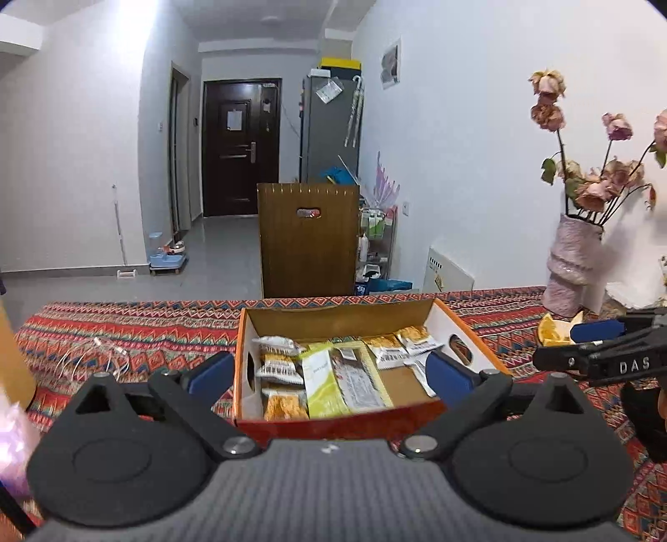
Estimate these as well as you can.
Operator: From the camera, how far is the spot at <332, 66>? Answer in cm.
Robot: 255.6 centimeters
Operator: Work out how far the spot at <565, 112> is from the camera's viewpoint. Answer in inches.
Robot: 24.1 inches
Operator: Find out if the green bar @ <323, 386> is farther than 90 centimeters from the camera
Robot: no
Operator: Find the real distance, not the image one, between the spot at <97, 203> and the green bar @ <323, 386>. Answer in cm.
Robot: 277.4 centimeters
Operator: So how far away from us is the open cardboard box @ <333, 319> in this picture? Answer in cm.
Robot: 49.5 centimeters
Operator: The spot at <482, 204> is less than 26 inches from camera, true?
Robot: no
